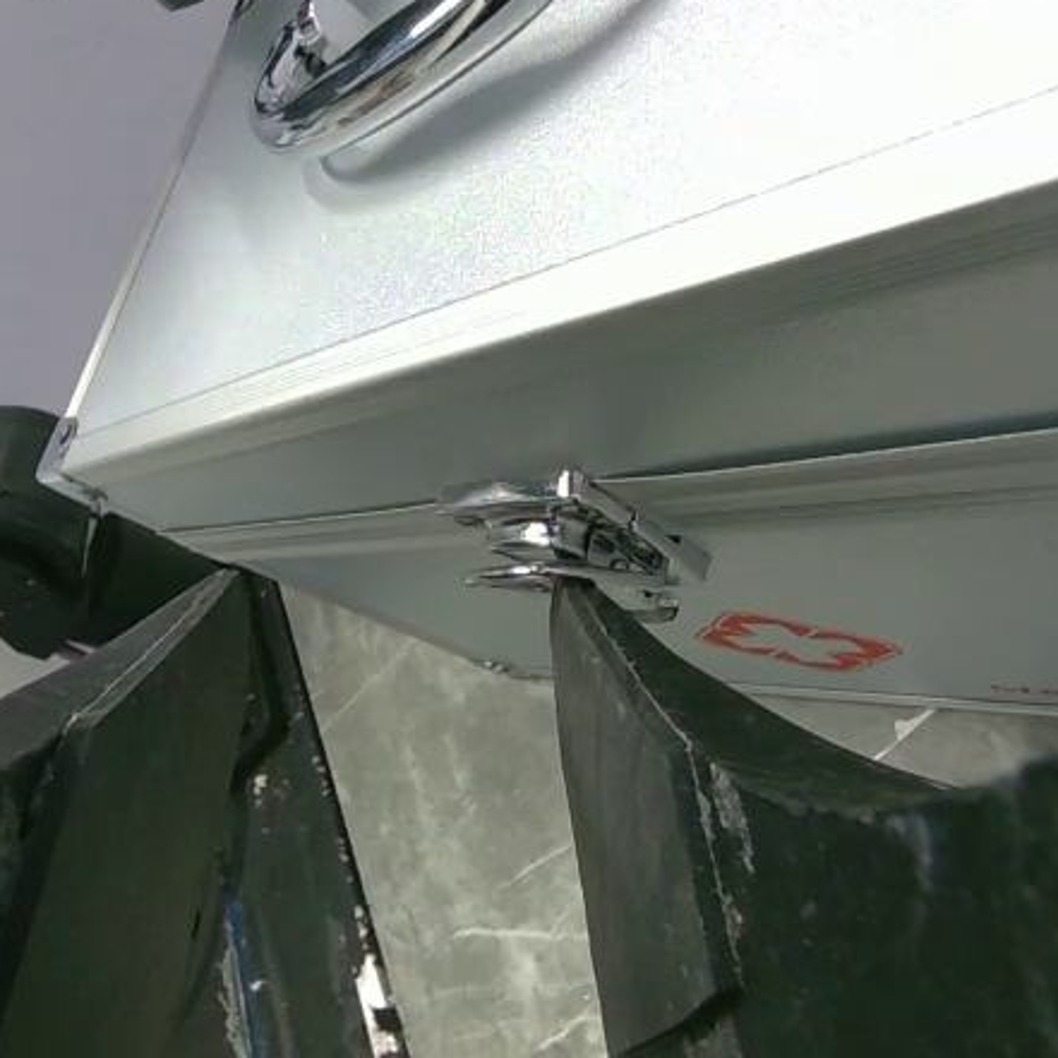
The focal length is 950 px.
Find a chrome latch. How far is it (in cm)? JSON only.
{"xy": [562, 529], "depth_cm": 13.2}
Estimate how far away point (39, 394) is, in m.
0.680
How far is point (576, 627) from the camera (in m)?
0.124
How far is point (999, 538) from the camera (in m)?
0.119
